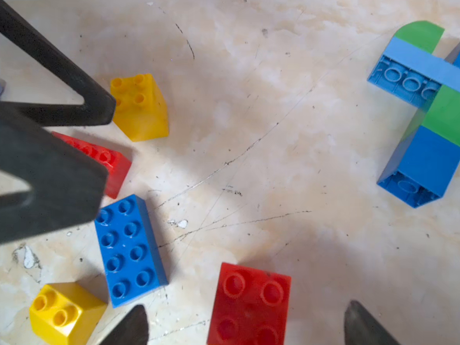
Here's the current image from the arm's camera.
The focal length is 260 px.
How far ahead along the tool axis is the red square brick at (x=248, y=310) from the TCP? 11 mm.
